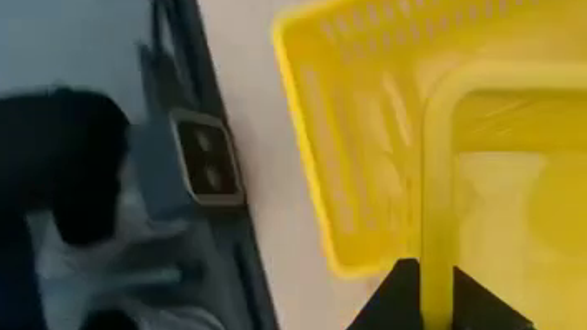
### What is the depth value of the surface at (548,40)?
0.238 m

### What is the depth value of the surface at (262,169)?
0.286 m

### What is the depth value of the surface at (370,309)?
0.079 m

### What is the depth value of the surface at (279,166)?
0.283 m

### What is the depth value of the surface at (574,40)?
0.234 m

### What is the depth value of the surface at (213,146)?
0.270 m

